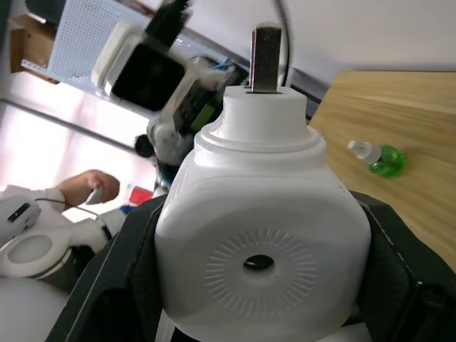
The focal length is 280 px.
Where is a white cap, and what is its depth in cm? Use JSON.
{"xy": [368, 152], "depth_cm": 38.2}
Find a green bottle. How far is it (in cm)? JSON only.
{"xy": [387, 162], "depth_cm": 38.2}
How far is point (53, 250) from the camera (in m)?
0.331
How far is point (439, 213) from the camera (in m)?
0.308
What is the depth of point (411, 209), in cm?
34.0
